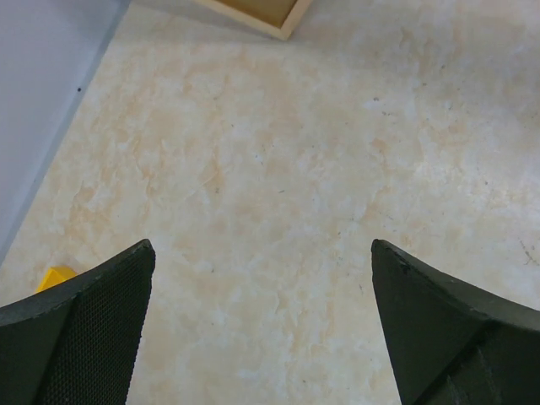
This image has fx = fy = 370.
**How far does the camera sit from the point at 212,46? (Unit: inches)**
Roughly 19.7in.

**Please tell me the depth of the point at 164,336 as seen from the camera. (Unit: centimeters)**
Looks like 45.1cm.

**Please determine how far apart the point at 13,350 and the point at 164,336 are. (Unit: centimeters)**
Just about 42.1cm.

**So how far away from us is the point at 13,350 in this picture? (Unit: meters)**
0.063m.

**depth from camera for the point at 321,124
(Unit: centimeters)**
Estimated at 43.9cm.

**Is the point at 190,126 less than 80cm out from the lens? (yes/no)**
Yes.

